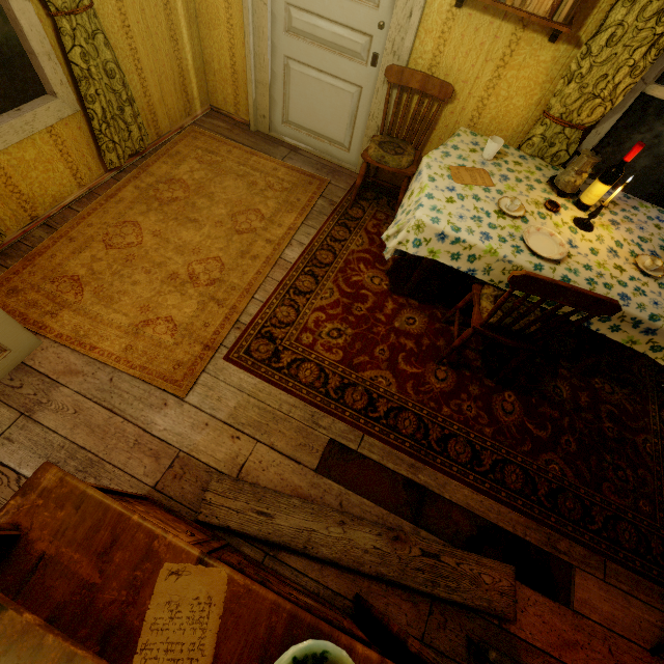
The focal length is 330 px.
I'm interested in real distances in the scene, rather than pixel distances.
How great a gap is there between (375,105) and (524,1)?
4.24 feet

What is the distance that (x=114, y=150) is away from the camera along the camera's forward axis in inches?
112

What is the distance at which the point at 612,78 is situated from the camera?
218 cm

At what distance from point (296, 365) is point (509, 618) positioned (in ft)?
6.26

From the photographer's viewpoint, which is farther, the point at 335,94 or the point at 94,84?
the point at 335,94

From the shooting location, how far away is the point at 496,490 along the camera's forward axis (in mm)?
2186

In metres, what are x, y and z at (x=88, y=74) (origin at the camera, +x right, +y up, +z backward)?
(-1.76, 1.87, -2.41)

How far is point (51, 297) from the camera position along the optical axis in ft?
7.80

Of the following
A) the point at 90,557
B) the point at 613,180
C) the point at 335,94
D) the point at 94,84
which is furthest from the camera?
the point at 335,94

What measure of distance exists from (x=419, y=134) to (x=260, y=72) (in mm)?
1691

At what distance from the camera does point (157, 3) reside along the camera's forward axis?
9.03 feet

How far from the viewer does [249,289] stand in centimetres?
267

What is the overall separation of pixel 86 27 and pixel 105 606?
337cm

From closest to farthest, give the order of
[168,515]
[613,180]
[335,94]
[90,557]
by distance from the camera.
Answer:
1. [90,557]
2. [168,515]
3. [613,180]
4. [335,94]

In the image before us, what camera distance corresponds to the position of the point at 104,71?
2.51 meters

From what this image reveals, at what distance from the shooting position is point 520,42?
2.35 m

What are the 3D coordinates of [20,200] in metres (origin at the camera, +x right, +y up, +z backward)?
(-2.33, 0.98, -2.48)

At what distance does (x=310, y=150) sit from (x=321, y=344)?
243 cm

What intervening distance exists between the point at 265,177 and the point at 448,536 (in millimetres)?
3420

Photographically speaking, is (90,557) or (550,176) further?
(550,176)

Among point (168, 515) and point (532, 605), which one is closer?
point (168, 515)

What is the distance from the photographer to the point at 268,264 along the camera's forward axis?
9.28ft

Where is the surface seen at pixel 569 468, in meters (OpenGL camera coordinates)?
(1.67, -0.96, -2.34)
